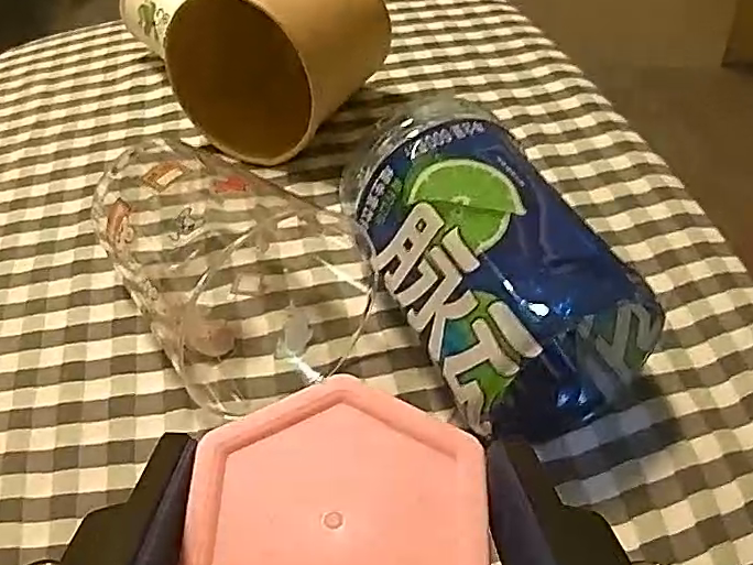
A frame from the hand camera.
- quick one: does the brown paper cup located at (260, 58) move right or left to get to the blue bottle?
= right
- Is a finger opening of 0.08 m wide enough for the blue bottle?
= Yes.
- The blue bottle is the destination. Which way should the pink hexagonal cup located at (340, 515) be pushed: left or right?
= right
